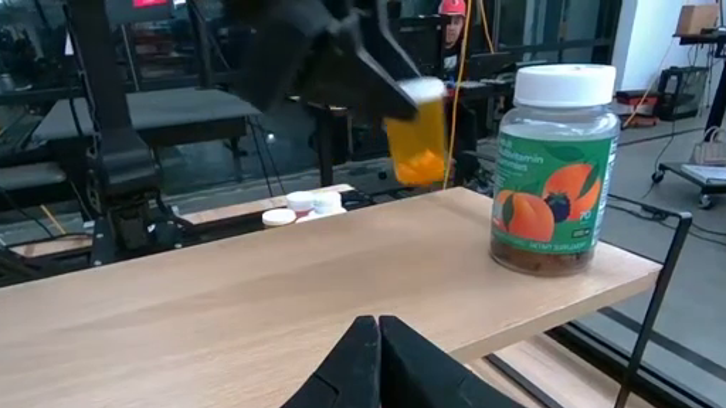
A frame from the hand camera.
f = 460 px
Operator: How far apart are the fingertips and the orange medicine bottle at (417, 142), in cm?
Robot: 25.0 cm.
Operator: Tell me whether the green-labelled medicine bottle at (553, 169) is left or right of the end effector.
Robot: Right.
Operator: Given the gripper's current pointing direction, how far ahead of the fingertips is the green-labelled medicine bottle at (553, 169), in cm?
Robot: 15.9 cm.
